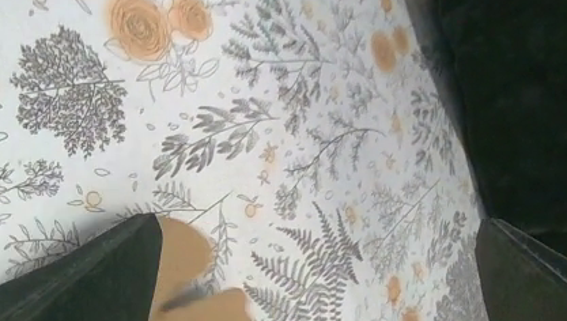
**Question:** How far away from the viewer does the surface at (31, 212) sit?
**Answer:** Roughly 269 mm from the viewpoint.

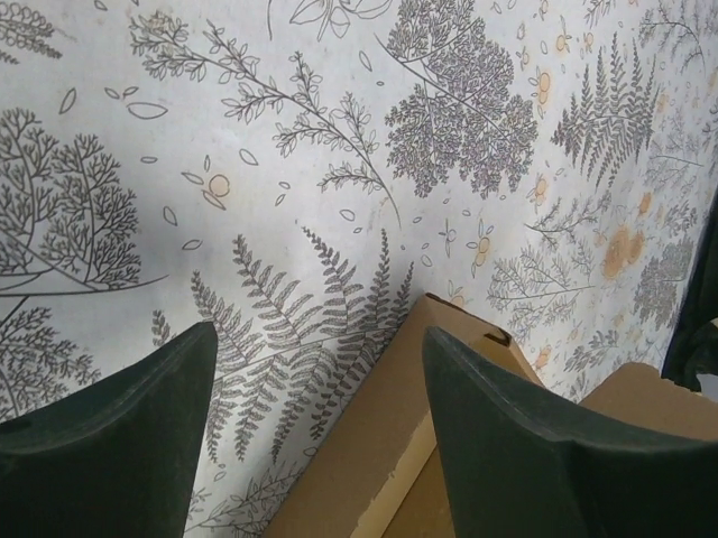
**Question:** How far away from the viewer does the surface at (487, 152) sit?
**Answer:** Roughly 254 mm from the viewpoint.

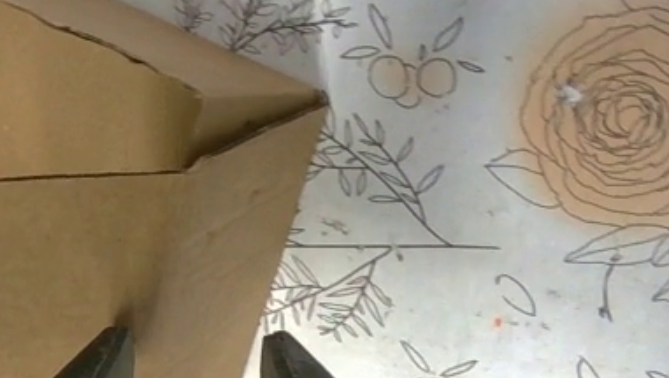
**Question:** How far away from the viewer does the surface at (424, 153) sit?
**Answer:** Roughly 174 mm from the viewpoint.

